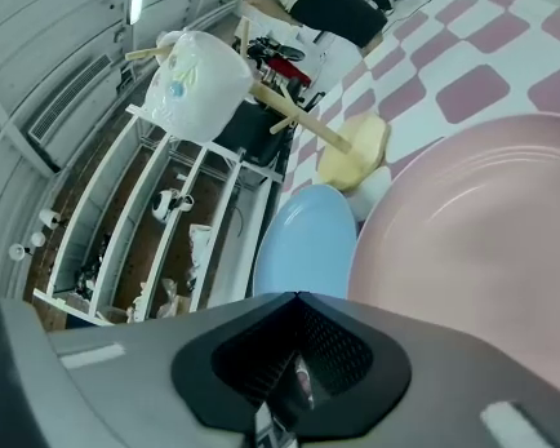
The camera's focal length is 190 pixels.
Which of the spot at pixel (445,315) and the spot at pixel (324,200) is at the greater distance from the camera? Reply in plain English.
The spot at pixel (324,200) is the farther one.
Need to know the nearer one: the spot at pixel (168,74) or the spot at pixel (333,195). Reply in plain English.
The spot at pixel (168,74), I think.
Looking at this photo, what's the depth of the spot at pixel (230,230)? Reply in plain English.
I'd estimate 2453 mm.
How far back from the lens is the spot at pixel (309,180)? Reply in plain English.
Maybe 415 mm.
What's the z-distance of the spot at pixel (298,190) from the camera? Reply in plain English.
It's roughly 443 mm from the lens.
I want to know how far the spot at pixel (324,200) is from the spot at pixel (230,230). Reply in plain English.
2262 mm or so.
